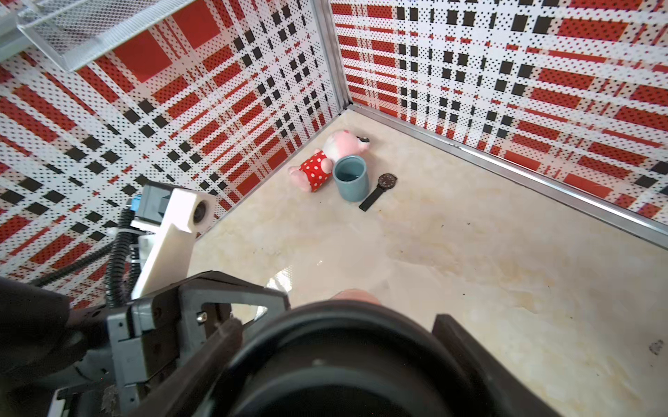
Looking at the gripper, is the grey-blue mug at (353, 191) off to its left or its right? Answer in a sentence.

The side of the gripper that the grey-blue mug at (353, 191) is on is the right.

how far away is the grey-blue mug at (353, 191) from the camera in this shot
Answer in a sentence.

The estimated depth of the grey-blue mug at (353, 191) from the camera is 51.5 centimeters.

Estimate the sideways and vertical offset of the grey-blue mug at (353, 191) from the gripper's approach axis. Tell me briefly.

Shift 3.4 centimeters to the right and 11.8 centimeters down.

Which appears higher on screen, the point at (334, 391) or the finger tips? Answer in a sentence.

In the photo, the finger tips appear higher than the point at (334, 391).

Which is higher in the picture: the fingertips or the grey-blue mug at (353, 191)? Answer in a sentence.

In the picture, the grey-blue mug at (353, 191) appears higher than the fingertips.

